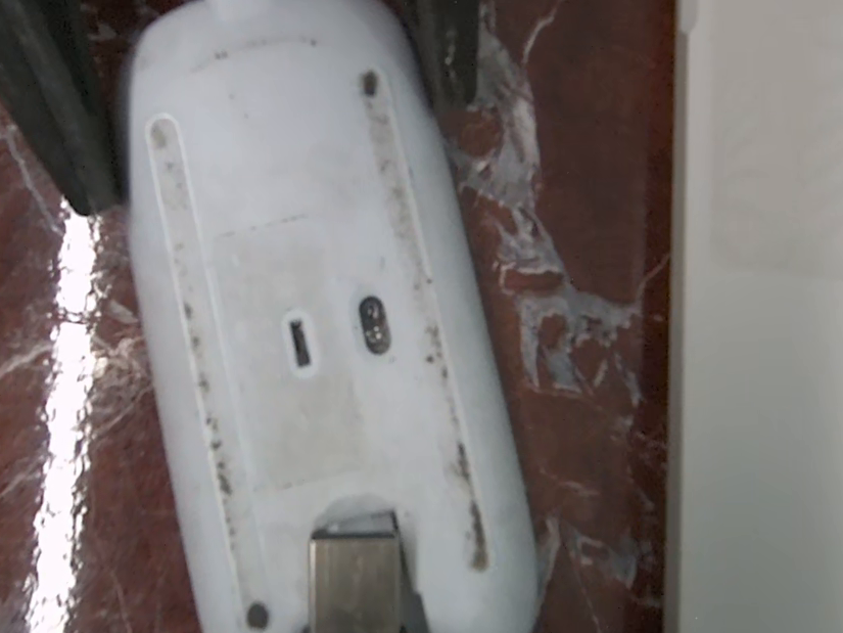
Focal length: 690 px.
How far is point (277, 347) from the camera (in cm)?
10.3
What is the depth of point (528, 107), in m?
0.14
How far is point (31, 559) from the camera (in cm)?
12.2
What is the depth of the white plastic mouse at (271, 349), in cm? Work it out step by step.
Physical span ≈ 5.2 cm
Edges: (152, 372), (482, 309)
Span in the image = √((482 - 152)² + (372 - 309)²) = 336 px
Depth = focal length × physical span / span in the image = 690 × 5.2 / 336 = 10.7 cm
